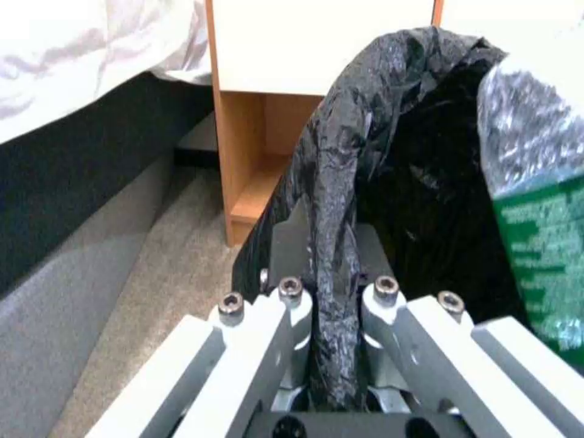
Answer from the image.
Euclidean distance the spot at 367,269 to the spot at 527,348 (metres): 0.05
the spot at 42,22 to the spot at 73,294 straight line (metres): 0.30
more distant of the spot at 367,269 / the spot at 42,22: spot at 42,22
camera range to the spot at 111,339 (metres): 0.52
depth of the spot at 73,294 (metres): 0.43
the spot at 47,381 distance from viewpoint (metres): 0.39
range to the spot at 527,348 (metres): 0.07
